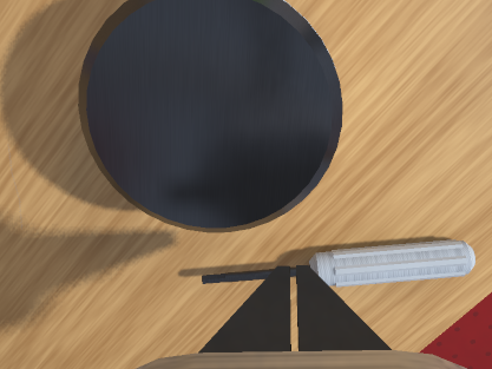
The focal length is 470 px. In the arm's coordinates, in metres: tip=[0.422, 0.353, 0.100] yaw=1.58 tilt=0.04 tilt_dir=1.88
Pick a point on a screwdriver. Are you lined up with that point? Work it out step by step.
Screwdriver: pixel (376, 264)
Spot straight below the gripper: (288, 217)
Error right in the image ≈ 0.035 m
Error up in the image ≈ -0.016 m
Image right, in the arm's axes = (cos(yaw), sin(yaw)) = (cos(1.58), sin(1.58)) = (-0.009, 1.000)
Image up, in the arm's axes = (-sin(yaw), cos(yaw)) = (-1.000, -0.009)
Move = error right × image right + error up × image up = 0.035 × (-0.009, 1.000) + (-0.016) × (-1.000, -0.009) = (0.016, 0.035) m
Target = tip + move = (0.422, 0.353) + (0.016, 0.035) = (0.438, 0.388) m
Distance to move = √(0.016² + 0.035²) = 0.038 m
Lined up (within 0.02 m)? 0.038 ≥ 0.02, so no
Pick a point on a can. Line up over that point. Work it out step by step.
Can: pixel (210, 104)
Spot straight below the gripper: (288, 217)
Error right in the image ≈ -0.024 m
Error up in the image ≈ 0.058 m
Image right, in the arm's axes = (cos(yaw), sin(yaw)) = (cos(1.58), sin(1.58)) = (-0.009, 1.000)
Image up, in the arm's axes = (-sin(yaw), cos(yaw)) = (-1.000, -0.009)
Move = error right × image right + error up × image up = -0.024 × (-0.009, 1.000) + 0.058 × (-1.000, -0.009) = (-0.058, -0.025) m
Target = tip + move = (0.422, 0.353) + (-0.058, -0.025) = (0.364, 0.328) m
Distance to move = √((-0.058)² + (-0.025)²) = 0.063 m
Already lined up (within 0.02 m)? 0.063 ≥ 0.02, so no
